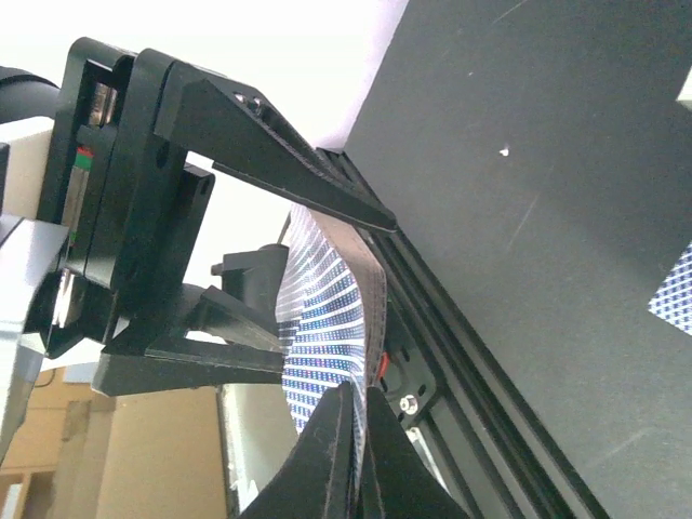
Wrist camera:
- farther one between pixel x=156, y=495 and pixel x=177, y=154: Pixel x=156, y=495.
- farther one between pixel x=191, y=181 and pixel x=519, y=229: Pixel x=519, y=229.
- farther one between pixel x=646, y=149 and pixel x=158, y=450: Pixel x=158, y=450.
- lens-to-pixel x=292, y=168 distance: 12.3 centimetres.
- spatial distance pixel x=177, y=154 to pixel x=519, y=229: 22.7 centimetres.
